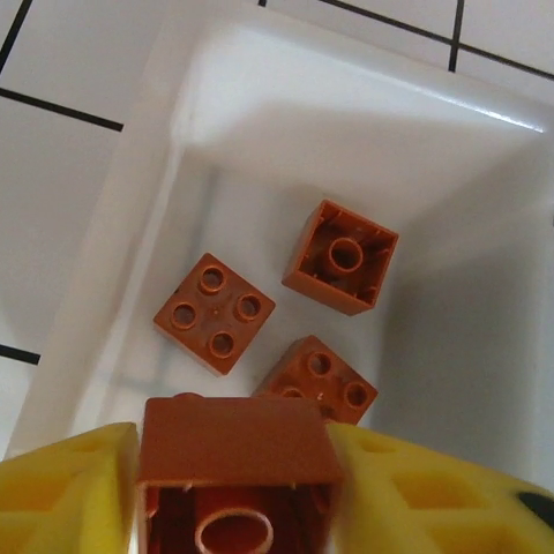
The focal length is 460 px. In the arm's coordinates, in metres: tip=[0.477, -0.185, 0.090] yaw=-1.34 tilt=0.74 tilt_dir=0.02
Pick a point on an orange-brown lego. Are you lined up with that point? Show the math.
Orange-brown lego: at (238, 439)
Going straight down, the gripper lands at: (228, 445)
Offset right in the picture ~ -0.001 m
Offset up in the picture ~ 0.002 m
Picture right, in the arm's axes = (cos(yaw), sin(yaw)) = (cos(-1.34), sin(-1.34)) = (0.229, -0.973)
Picture up, in the arm's axes = (-sin(yaw), cos(yaw)) = (0.973, 0.229)
Move = offset right * picture right + offset up * picture up = -0.001 * (0.229, -0.973) + 0.002 * (0.973, 0.229) = (0.002, 0.001) m
New position = tip + move = (0.477, -0.185) + (0.002, 0.001) = (0.479, -0.184) m
Distance to move = sqrt(0.002**2 + 0.001**2) = 0.002 m
Lined up (within 0.02 m)? 0.002 < 0.02, so yes
